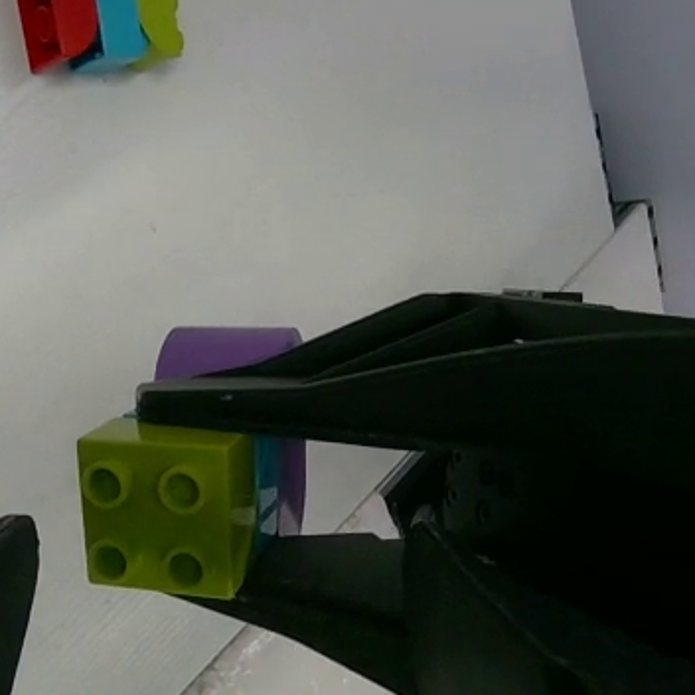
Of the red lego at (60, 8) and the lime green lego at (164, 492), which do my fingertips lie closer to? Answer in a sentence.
Of the lime green lego at (164, 492) and the red lego at (60, 8), the fingertips are closer to the lime green lego.
